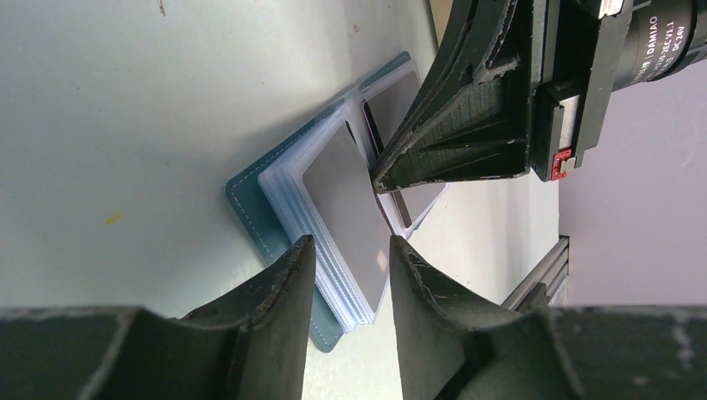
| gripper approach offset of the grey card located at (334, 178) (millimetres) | 33 |
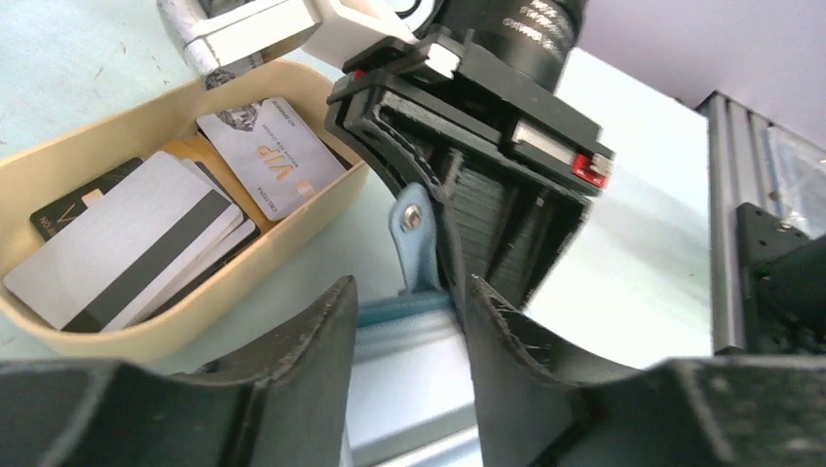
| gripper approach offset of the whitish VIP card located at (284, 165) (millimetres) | 101 |
